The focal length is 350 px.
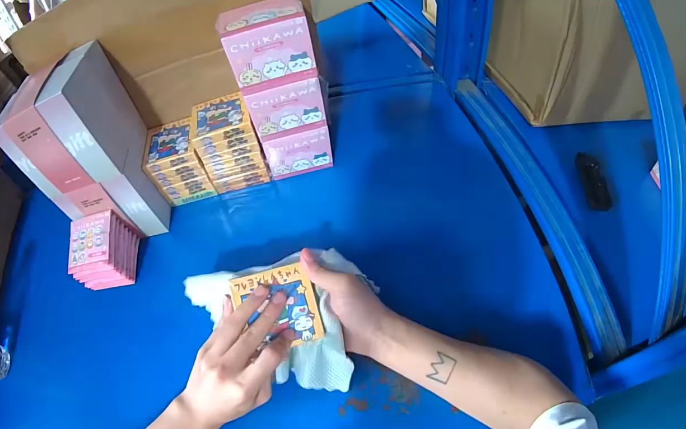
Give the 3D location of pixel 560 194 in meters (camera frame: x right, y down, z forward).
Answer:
(0.343, -0.035, 0.460)

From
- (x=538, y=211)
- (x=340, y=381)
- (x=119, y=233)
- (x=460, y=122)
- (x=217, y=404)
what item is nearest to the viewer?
(x=217, y=404)

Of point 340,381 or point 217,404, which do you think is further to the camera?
point 340,381

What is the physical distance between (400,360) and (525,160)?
0.384 m

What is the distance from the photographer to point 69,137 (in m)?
0.276

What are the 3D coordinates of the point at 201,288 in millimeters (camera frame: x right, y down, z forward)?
(-151, 80, 341)

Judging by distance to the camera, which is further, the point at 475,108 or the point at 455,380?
the point at 475,108

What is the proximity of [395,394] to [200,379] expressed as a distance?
202mm

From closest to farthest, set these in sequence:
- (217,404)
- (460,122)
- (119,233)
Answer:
(217,404) < (119,233) < (460,122)

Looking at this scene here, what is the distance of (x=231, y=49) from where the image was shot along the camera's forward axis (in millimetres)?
315

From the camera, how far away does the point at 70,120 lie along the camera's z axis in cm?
26.3

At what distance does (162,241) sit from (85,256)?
123 mm

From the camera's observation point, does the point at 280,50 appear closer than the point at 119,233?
Yes

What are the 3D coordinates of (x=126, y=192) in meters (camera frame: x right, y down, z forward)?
(-0.271, -0.031, 0.373)

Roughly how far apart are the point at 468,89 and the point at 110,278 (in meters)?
0.692

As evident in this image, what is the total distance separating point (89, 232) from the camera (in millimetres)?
365

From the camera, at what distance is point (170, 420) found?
0.264 metres

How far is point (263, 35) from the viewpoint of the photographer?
1.033 ft

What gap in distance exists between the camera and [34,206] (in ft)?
1.670

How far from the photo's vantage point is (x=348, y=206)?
46.1cm

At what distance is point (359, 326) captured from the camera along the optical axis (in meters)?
0.323

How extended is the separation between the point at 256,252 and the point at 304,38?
0.876ft

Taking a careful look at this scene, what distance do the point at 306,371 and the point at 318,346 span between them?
0.030 metres
